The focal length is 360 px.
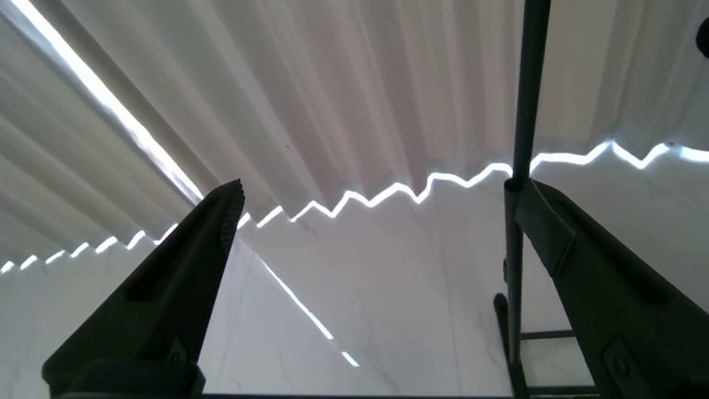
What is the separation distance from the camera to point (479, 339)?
104.4cm

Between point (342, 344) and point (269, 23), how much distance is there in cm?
97.7

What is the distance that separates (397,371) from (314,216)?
71.4cm

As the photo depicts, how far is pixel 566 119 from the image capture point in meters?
1.212

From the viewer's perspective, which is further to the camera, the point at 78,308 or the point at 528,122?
the point at 78,308

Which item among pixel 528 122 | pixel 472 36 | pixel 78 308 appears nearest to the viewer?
pixel 528 122

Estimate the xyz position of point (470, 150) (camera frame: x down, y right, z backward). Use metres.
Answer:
(-0.194, 0.439, -1.323)

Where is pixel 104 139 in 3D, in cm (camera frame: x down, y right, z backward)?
(-22.8, -87.3, -127.1)

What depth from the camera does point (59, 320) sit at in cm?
158.6

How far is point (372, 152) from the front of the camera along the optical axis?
53.26 inches

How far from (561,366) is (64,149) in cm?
176.8

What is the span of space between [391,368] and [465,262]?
418 millimetres

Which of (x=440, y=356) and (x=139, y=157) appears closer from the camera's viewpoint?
(x=440, y=356)

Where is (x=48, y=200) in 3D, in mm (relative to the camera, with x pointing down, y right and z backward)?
(-14, -1313, -1552)

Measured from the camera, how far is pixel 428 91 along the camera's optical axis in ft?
3.782

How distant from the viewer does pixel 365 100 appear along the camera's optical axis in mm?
1173

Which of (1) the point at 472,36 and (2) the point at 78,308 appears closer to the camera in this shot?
(1) the point at 472,36

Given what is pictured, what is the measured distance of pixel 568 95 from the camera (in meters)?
1.139

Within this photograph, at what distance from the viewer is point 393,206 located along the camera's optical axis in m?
1.448

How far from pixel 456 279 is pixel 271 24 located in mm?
947

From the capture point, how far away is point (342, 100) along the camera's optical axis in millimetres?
1166

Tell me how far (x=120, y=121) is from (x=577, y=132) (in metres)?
1.567

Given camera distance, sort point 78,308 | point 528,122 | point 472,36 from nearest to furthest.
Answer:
1. point 528,122
2. point 472,36
3. point 78,308
